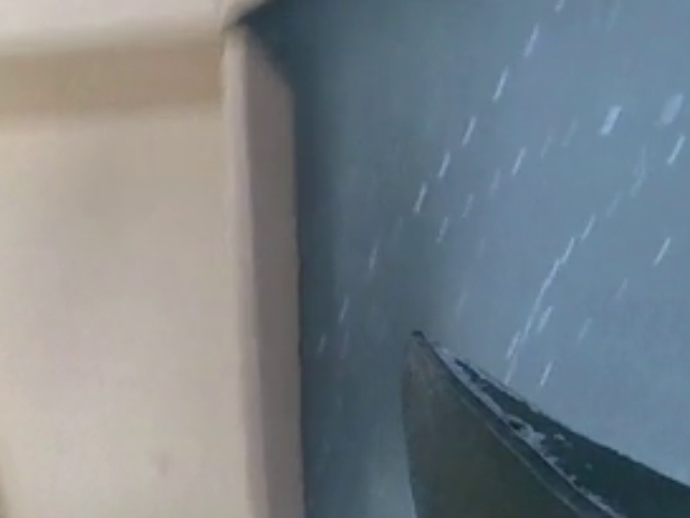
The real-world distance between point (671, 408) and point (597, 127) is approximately 7.8cm.
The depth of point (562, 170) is 28.6cm.
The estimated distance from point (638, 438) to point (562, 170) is 7.5cm.
